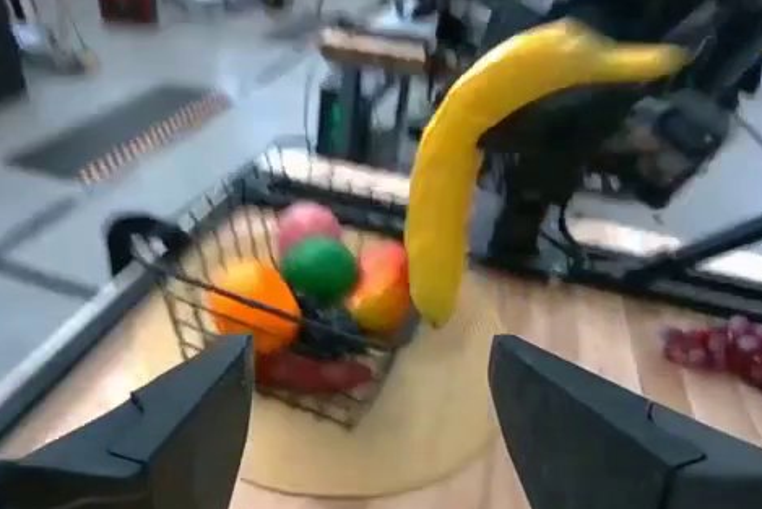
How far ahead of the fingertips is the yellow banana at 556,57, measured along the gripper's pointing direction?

approx. 18.3cm

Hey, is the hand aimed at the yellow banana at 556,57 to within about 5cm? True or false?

false

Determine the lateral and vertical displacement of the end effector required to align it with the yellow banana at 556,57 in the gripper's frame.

9.9cm to the right, then 6.5cm up

